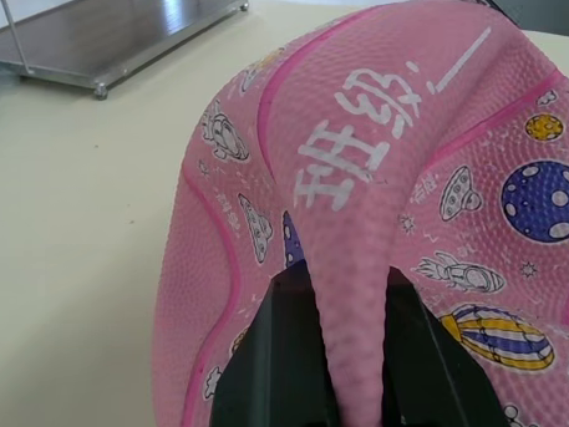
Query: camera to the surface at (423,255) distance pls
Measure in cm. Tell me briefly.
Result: That's 13.0 cm.
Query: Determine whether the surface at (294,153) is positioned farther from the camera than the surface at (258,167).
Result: No.
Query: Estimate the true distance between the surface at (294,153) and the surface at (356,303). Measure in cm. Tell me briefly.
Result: Roughly 2.8 cm.
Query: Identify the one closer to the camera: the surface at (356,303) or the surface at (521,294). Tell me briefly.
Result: Looks like the surface at (356,303).
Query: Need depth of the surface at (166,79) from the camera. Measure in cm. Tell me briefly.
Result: The depth is 47.6 cm.
